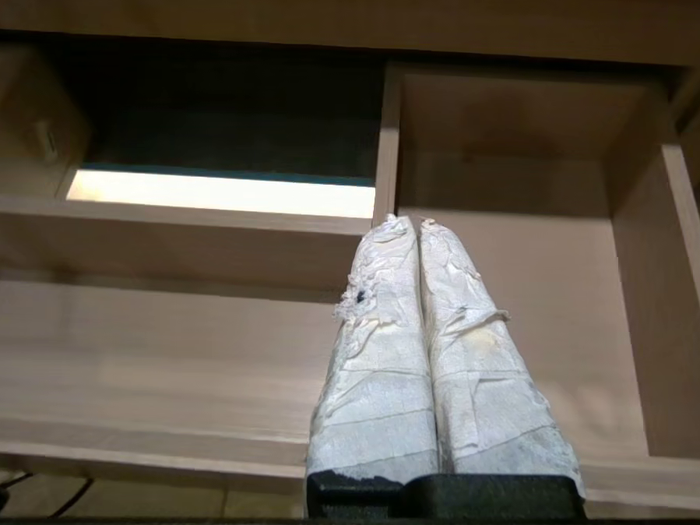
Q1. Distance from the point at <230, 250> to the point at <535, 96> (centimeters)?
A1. 34.9 centimeters

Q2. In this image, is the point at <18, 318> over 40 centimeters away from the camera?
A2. yes

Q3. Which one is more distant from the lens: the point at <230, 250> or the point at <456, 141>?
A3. the point at <456, 141>

